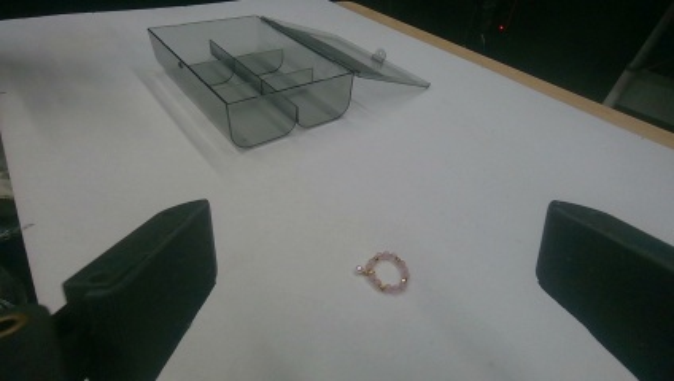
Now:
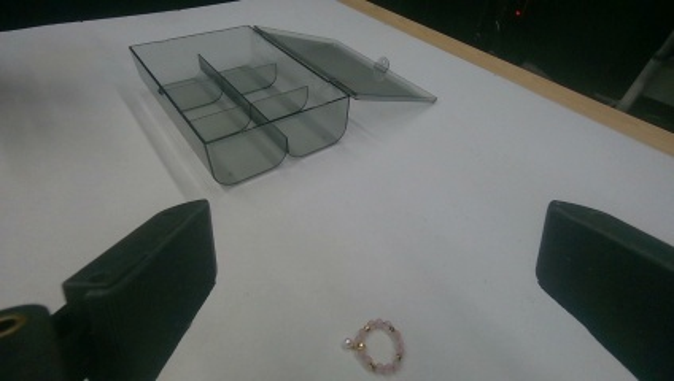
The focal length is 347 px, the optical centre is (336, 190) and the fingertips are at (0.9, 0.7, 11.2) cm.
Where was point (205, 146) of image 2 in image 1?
[227, 107]
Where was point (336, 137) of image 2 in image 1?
[339, 112]
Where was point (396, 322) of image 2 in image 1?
[400, 254]
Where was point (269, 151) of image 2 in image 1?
[278, 121]
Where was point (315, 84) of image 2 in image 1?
[320, 66]
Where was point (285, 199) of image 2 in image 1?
[295, 161]
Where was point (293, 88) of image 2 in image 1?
[299, 69]
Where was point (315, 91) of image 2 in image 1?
[320, 71]
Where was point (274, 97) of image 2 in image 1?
[282, 76]
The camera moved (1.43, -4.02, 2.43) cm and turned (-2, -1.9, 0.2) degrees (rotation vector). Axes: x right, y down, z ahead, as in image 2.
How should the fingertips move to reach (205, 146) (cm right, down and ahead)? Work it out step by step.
Same point in image 1: (227, 107)
Lens distortion: small
Corrected for the turn = (227, 107) rotated by (2, 1.9, -0.2) degrees = (238, 95)
Shift in y = 95 - 146 = -51 px
Pixels from centre = 95 - 190 = -95 px
Depth = (focal length × move down - pixels from centre × move ahead) / shift = (347 × (-4.02) - (-95) × 2.43) / (-51) = (-1394.94 - (-230.85)) / (-51) = -1164.09 / (-51) = 22.8 cm
Right of the camera = (x - centre x) × depth / focal length = (205 - 336) × 22.8 / 347 = -8.6 cm
Down from the camera = (y - centre y) × depth / focal length = (146 - 190) × 22.8 / 347 = -2.9 cm
From the fingertips = (right, down, depth) - fingertips = (-8.6, -2.9, 22.8) - (0.9, 0.7, 11.2) = (-9.5, -3.6, 11.6) cm
If I closed now, would that point be between the fingertips? no
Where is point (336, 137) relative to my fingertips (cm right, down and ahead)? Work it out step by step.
Same point in image 1: (339, 112)
Lens distortion: small
Corrected for the turn = (339, 112) rotated by (2, 1.9, -0.2) degrees = (350, 99)
Shift in y = 99 - 137 = -38 px
Pixels from centre = 99 - 190 = -91 px
Depth = (focal length × move down - pixels from centre × move ahead) / shift = (347 × (-4.02) - (-91) × 2.43) / (-38) = (-1394.94 - (-221.13)) / (-38) = -1173.81 / (-38) = 30.9 cm
Right of the camera = (x - centre x) × depth / focal length = (336 - 336) × 30.9 / 347 = 0.0 cm
Down from the camera = (y - centre y) × depth / focal length = (137 - 190) × 30.9 / 347 = -4.7 cm
From the fingertips = (right, down, depth) - fingertips = (0.0, -4.7, 30.9) - (0.9, 0.7, 11.2) = (-0.9, -5.4, 19.7) cm
If I closed now, would that point be between the fingertips? no
